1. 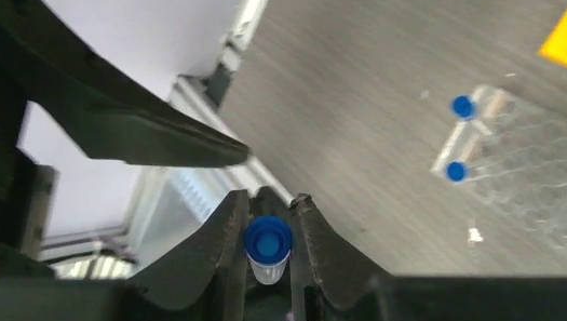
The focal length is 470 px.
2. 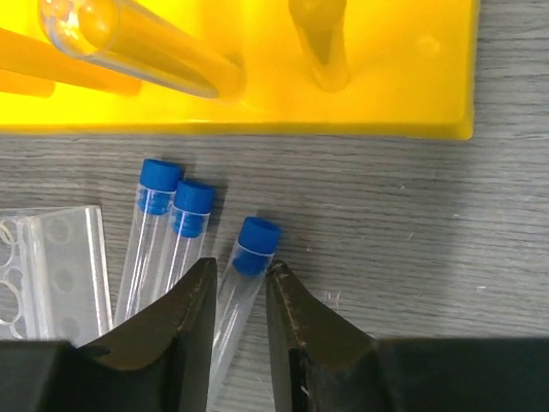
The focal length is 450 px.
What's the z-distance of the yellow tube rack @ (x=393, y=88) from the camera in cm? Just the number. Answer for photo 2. 12.3
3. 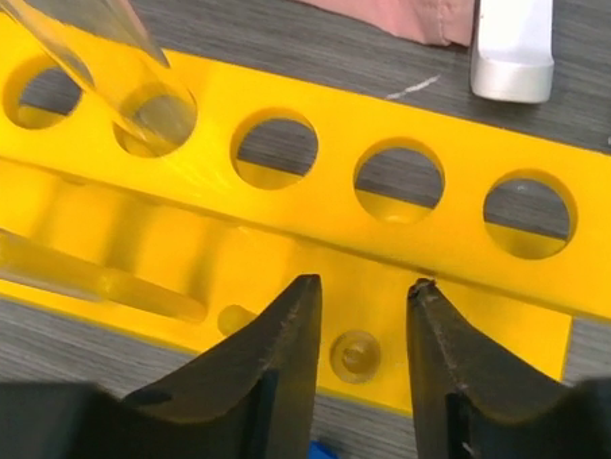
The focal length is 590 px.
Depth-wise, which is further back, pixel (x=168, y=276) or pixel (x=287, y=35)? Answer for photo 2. pixel (x=168, y=276)
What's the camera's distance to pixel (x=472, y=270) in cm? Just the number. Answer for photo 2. 13.9
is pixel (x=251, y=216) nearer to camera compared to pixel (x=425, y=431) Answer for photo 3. no
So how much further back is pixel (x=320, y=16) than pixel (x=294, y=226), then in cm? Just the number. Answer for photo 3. 11.5
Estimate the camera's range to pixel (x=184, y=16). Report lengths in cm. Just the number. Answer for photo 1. 57.3
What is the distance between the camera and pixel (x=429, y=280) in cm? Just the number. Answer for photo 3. 14.0
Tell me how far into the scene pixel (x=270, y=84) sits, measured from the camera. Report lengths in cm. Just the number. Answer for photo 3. 14.9
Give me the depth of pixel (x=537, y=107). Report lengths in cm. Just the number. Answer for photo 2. 13.0
